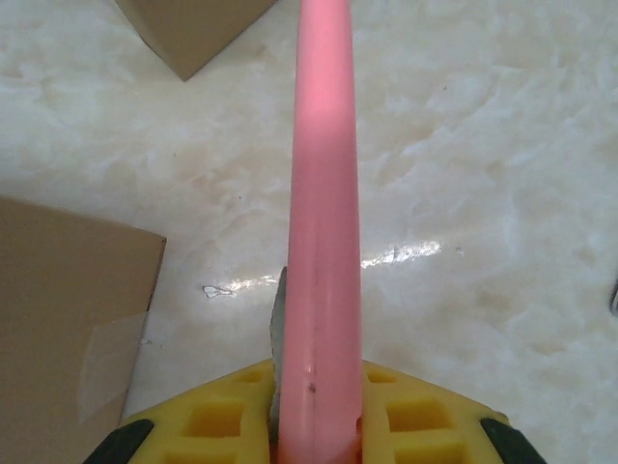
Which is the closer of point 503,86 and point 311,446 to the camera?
point 311,446

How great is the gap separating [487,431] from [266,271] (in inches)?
7.11

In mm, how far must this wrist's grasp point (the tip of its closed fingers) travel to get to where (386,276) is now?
148

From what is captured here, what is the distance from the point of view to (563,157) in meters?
0.243

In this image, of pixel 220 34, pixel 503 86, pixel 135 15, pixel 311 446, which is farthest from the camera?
pixel 503 86

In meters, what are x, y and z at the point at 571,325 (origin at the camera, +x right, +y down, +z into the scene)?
(0.163, 0.056, 0.234)

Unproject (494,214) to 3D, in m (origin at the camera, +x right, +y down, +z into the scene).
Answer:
(0.117, -0.014, 0.238)

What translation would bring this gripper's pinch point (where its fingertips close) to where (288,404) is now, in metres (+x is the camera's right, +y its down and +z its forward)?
(-0.004, -0.007, -0.029)

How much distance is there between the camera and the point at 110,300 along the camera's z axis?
0.172 metres

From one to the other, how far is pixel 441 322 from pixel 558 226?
97 mm

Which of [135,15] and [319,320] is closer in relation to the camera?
[319,320]

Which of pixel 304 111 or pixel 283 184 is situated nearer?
pixel 304 111

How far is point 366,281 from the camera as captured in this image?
0.765ft

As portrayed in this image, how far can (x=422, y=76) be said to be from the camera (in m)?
0.245

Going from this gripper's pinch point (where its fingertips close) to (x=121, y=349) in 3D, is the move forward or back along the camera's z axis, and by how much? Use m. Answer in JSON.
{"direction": "forward", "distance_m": 0.105}

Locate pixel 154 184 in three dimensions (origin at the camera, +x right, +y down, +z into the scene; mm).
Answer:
(-96, -32, 234)

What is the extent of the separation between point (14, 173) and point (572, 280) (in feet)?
1.163

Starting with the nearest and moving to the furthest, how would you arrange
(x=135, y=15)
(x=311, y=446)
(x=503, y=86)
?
(x=311, y=446) < (x=135, y=15) < (x=503, y=86)

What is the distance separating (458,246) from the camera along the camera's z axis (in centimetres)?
23.6

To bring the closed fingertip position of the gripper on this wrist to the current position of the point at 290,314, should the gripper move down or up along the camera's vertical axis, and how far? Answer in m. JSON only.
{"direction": "up", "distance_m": 0.021}

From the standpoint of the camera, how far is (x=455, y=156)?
9.48 inches

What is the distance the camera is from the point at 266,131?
239mm

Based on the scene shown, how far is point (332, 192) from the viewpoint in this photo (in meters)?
0.070

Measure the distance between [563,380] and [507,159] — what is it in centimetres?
14.2

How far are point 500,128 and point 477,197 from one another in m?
0.049

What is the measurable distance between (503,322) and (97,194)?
26.3cm

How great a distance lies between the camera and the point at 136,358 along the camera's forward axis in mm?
226
